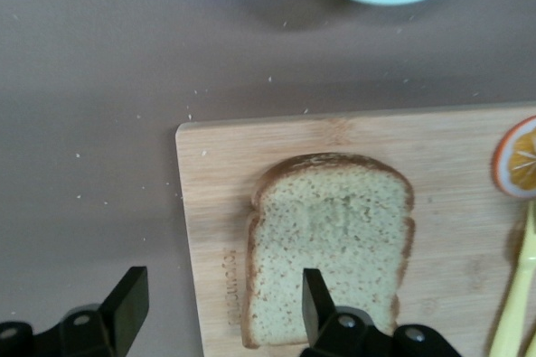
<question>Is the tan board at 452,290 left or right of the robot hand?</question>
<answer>Right, no doubt.</answer>
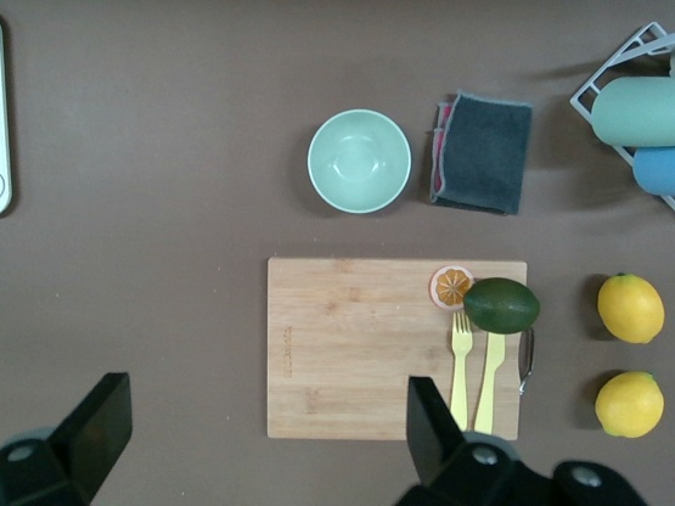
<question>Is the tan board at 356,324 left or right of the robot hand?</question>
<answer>Right, no doubt.</answer>
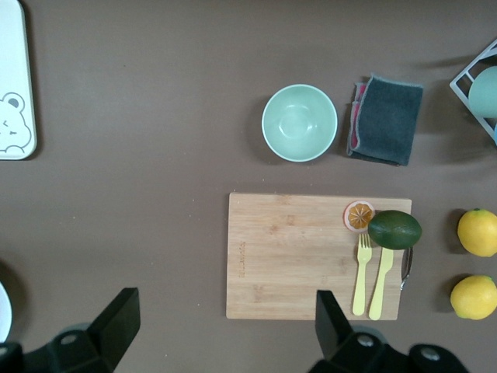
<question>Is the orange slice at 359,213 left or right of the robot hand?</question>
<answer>Right, no doubt.</answer>
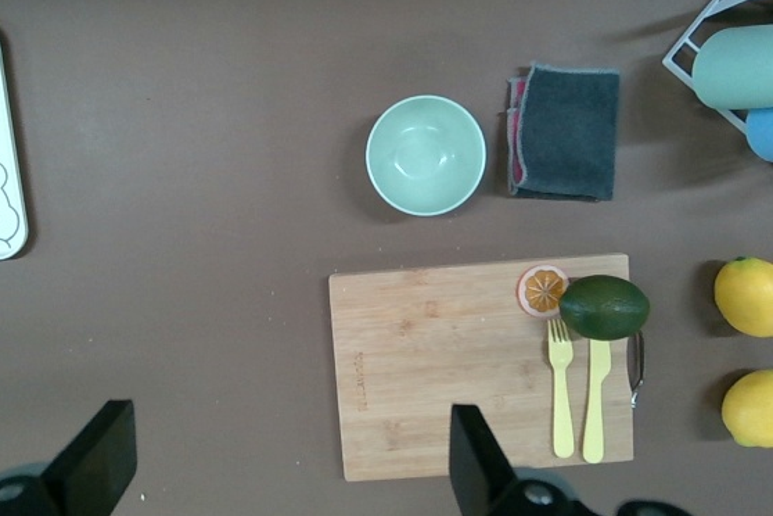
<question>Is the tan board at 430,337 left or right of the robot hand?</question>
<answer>Right, no doubt.</answer>
